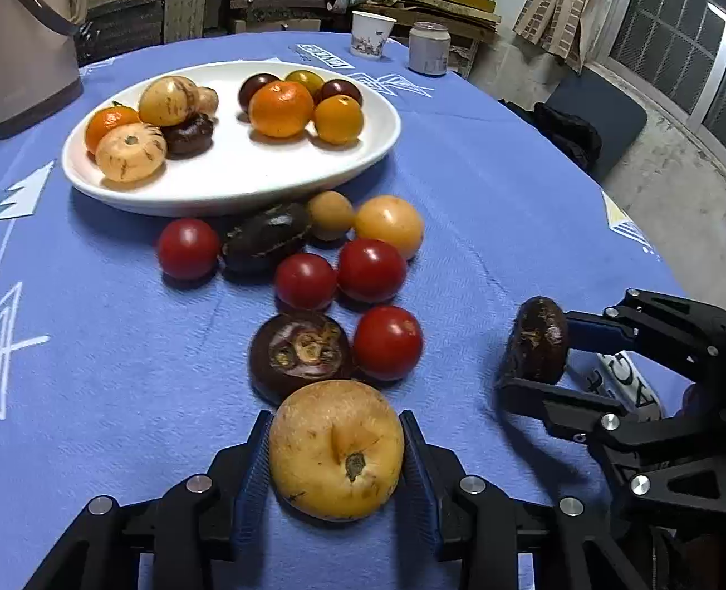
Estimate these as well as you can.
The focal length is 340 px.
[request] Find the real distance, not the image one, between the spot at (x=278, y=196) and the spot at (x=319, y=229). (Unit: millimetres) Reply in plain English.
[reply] The distance of the spot at (x=278, y=196) from the spot at (x=319, y=229) is about 27 mm.
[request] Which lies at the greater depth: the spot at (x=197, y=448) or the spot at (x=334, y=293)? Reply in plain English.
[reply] Out of the spot at (x=197, y=448) and the spot at (x=334, y=293), the one further from the camera is the spot at (x=334, y=293).
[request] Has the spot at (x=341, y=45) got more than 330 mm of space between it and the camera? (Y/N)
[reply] Y
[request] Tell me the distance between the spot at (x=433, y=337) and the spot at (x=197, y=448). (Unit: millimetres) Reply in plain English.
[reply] The distance of the spot at (x=433, y=337) from the spot at (x=197, y=448) is about 116 mm.
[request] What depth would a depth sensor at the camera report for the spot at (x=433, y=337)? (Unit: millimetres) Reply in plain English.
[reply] The spot at (x=433, y=337) has a depth from the camera of 162 mm.
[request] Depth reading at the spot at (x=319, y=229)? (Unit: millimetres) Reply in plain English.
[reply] In this image, the depth of the spot at (x=319, y=229) is roughly 171 mm.
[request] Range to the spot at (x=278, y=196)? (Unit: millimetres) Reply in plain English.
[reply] In camera coordinates, the spot at (x=278, y=196) has a depth of 158 mm.
